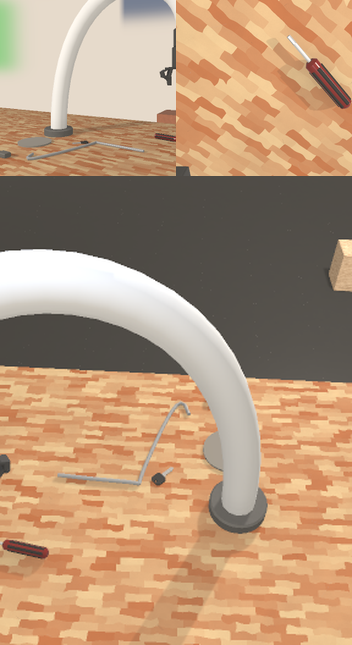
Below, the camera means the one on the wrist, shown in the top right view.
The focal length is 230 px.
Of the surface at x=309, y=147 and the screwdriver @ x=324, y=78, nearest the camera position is the screwdriver @ x=324, y=78.
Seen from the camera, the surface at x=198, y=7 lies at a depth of 0.236 m.
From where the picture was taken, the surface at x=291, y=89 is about 0.262 m away.
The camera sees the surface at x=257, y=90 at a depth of 0.266 m.
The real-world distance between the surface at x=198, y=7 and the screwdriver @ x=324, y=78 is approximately 0.142 m.
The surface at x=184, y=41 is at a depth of 0.250 m.
